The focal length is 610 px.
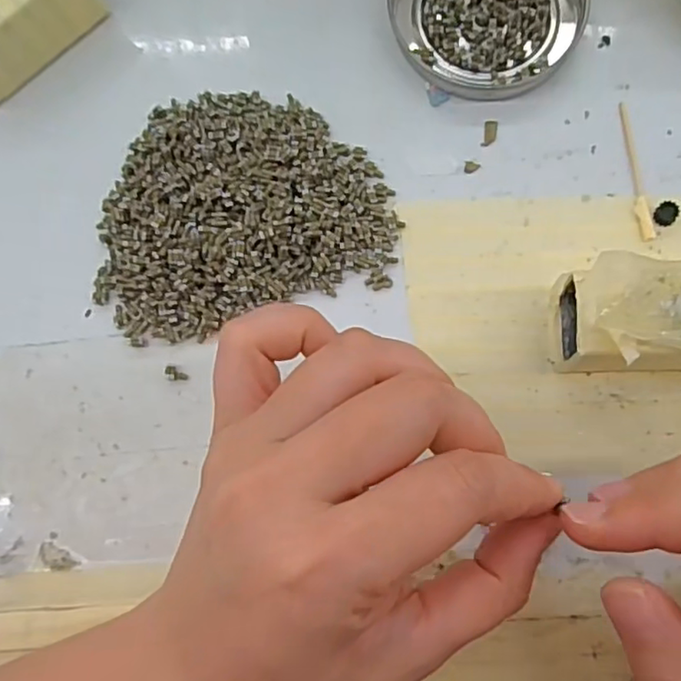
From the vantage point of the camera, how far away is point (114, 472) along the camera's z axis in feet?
0.79

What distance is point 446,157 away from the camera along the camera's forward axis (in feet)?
0.82

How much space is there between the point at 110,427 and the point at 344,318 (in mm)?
97

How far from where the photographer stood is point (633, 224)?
232 millimetres

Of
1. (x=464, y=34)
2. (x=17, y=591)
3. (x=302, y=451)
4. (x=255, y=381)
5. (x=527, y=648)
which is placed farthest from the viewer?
(x=464, y=34)

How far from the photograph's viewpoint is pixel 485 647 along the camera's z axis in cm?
20.4

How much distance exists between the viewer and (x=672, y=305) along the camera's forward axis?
19.0 centimetres

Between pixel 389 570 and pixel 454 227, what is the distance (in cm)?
15.5

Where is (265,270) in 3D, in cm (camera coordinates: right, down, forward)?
(-2.7, -2.6, 24.0)

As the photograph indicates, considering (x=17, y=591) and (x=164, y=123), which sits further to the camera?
(x=164, y=123)

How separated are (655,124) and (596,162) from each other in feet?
0.10

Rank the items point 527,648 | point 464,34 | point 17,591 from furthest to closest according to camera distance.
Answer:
1. point 464,34
2. point 17,591
3. point 527,648

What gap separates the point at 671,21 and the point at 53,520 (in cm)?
31.5

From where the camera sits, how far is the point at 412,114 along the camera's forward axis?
0.841ft

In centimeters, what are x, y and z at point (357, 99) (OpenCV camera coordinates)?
(0.8, -9.8, 26.0)

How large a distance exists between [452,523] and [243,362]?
7.0 cm

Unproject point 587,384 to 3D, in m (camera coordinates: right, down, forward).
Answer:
(0.095, 0.017, 0.221)

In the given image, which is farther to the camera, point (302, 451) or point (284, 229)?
point (284, 229)

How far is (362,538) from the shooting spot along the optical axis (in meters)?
0.12

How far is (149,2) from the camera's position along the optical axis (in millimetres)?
284

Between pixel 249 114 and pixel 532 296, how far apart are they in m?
0.14

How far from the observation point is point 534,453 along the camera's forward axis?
0.22 metres

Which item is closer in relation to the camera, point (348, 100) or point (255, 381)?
point (255, 381)
